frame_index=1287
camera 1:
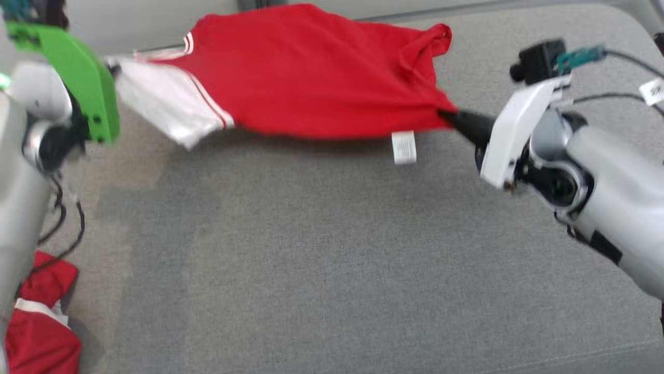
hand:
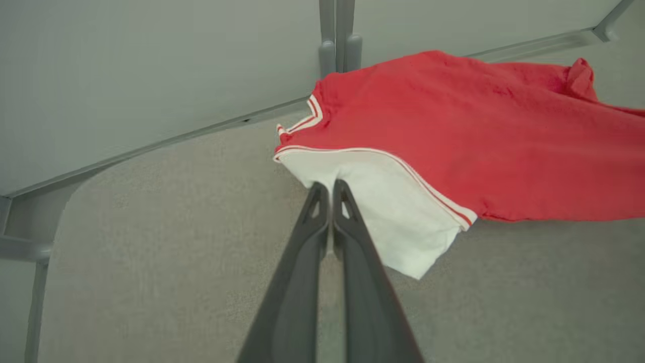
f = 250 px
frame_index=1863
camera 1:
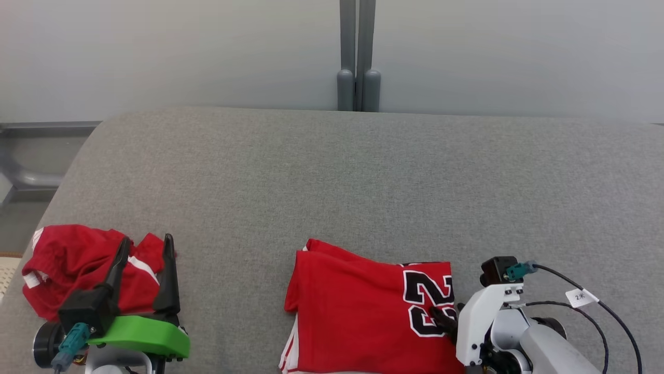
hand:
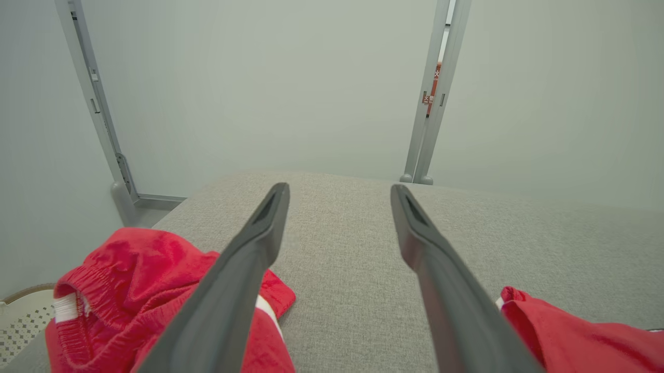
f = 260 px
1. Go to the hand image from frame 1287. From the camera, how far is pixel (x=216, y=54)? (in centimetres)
51.2 cm.
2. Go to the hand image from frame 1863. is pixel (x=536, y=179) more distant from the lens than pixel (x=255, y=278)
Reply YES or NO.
YES.
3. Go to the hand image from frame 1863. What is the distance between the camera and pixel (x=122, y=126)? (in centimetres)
83.3 cm.
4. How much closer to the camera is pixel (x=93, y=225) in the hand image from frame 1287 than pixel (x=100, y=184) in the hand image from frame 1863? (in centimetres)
33.5 cm.
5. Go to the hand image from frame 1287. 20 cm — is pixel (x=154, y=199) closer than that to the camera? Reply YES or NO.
NO.
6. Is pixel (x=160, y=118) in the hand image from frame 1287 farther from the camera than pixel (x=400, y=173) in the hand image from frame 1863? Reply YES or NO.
NO.
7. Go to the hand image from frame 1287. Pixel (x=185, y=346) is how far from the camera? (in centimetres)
22.4 cm.
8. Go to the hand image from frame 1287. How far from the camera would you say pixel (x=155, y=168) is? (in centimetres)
31.1 cm.
